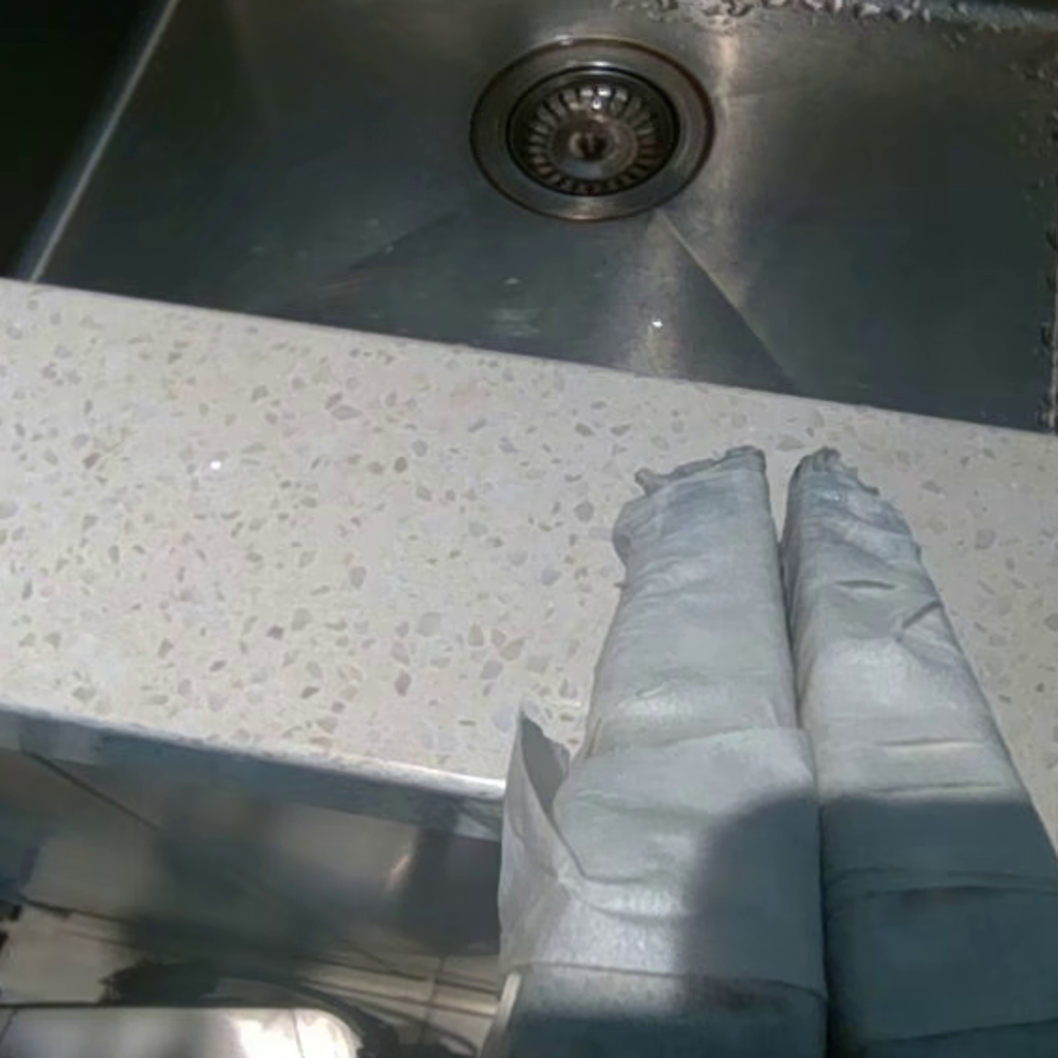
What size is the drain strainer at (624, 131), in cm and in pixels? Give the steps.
Physical span ≈ 11.7 cm
Opposite edges: (472, 131), (708, 131)
Span in the image = 708 - 472 = 236 px
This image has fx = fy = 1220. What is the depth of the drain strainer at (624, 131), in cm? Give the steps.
Distance from the camera = focal length · physical span / span in the image = 1220 · 11.7 / 236 = 60.5 cm
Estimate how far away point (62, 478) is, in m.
0.262
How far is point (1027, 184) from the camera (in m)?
0.579
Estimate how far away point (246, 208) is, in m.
0.585
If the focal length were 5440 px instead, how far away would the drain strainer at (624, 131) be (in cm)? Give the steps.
Distance from the camera = focal length · physical span / span in the image = 5440 · 11.7 / 236 = 269.7 cm
